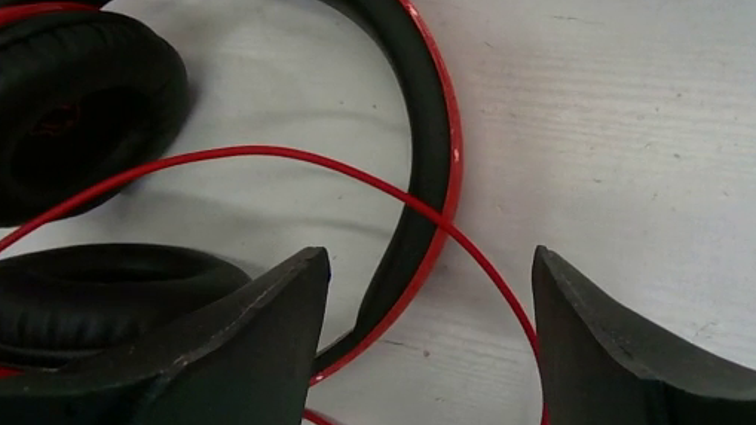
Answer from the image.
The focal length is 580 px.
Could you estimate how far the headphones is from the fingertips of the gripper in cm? roughly 13.0 cm
